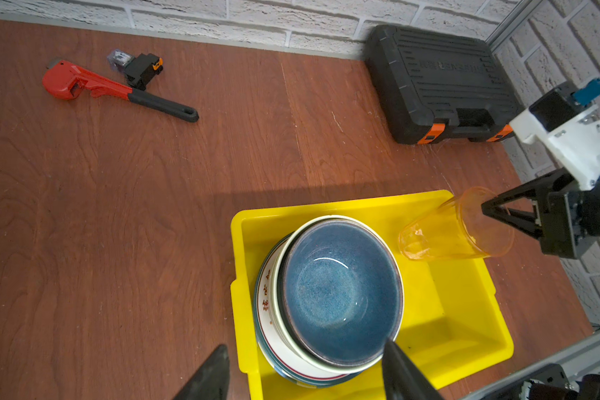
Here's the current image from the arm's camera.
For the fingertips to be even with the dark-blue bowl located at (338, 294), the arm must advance 17 centimeters.
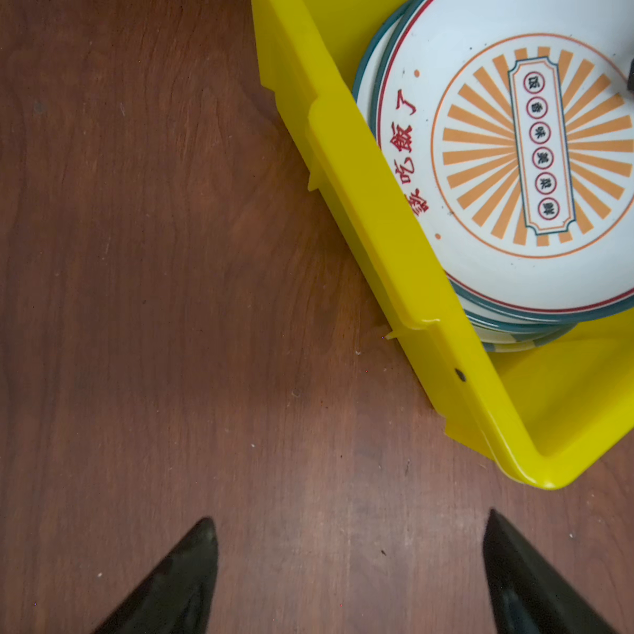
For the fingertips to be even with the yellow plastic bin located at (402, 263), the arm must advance 7 centimeters.
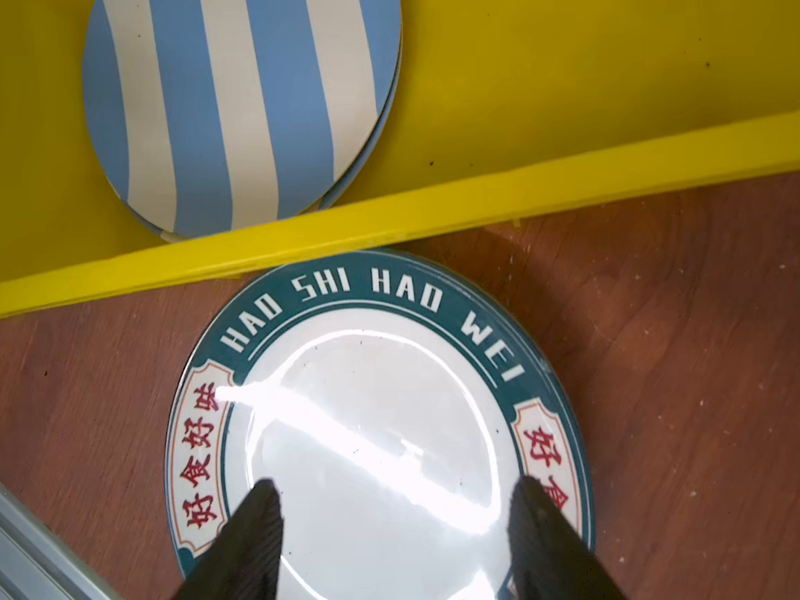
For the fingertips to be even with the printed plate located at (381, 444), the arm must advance 10 centimeters.
